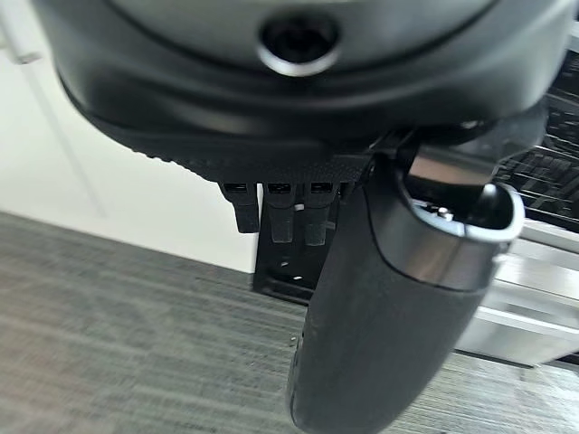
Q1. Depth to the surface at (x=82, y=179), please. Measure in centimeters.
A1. Looks like 61.7 cm.

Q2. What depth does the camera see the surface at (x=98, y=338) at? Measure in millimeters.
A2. The camera is 613 mm from the surface at (x=98, y=338).

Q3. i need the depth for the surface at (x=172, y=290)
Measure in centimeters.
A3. Looks like 70.6 cm.

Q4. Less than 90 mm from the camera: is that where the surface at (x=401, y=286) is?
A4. Yep.

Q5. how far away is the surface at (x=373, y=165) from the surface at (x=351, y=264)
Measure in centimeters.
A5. roughly 2.7 cm

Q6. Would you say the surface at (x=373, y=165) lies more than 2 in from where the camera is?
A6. Yep.

